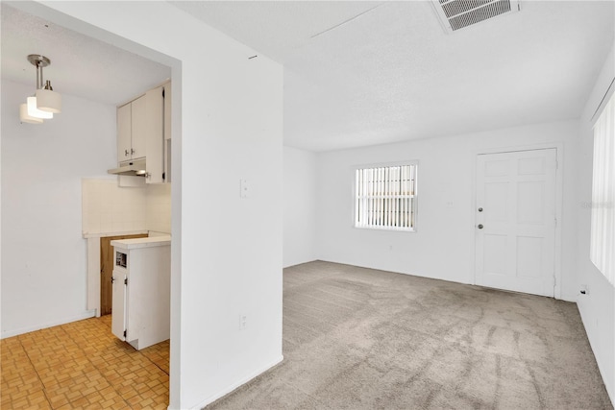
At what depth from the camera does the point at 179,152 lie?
1.75m

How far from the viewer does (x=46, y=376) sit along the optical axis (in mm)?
2154

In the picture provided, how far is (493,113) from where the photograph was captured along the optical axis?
3.70 meters

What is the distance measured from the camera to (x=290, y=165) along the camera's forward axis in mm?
6012

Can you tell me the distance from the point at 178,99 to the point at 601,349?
3554 millimetres

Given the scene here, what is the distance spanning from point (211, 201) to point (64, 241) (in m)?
2.34

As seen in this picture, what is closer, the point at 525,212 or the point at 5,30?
the point at 5,30

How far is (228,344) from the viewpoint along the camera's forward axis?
201cm

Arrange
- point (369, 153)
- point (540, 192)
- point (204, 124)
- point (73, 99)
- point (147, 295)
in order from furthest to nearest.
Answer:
point (369, 153), point (540, 192), point (73, 99), point (147, 295), point (204, 124)

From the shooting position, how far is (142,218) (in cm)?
376

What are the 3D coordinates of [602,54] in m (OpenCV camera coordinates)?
(2.19, -1.12, 2.19)

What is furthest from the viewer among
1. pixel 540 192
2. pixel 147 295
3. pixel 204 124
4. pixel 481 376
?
pixel 540 192

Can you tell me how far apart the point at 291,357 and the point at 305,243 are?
3999 mm

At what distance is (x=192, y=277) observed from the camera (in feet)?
5.91

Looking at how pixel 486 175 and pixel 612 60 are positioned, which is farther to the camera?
pixel 486 175

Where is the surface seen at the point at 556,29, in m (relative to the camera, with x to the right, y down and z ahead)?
(1.59, -1.12, 1.88)

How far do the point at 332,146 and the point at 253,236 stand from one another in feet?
13.4

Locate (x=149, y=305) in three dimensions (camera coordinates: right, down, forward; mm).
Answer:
(-1415, 903, 2639)

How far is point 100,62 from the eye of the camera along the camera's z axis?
2.35 meters

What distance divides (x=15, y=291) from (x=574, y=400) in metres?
4.64

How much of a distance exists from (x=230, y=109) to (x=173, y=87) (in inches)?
14.3

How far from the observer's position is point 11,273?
2793 millimetres

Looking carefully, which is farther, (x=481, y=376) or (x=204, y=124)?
(x=481, y=376)
